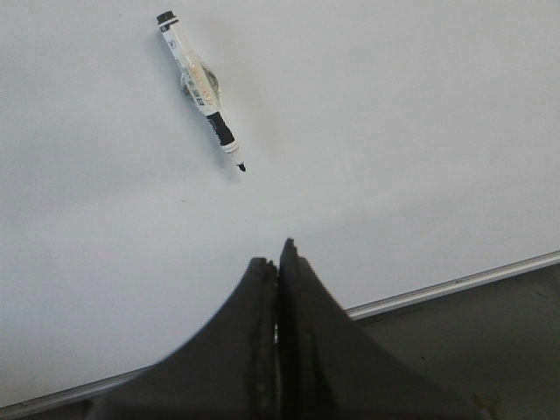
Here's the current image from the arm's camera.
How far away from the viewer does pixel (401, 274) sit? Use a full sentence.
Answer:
Pixel (401, 274) lies at roughly 18.8 inches from the camera.
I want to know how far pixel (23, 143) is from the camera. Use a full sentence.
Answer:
Pixel (23, 143) has a depth from the camera of 13.7 inches.
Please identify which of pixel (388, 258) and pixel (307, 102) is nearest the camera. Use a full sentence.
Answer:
Depth-wise, of pixel (388, 258) and pixel (307, 102), the nearer is pixel (307, 102).
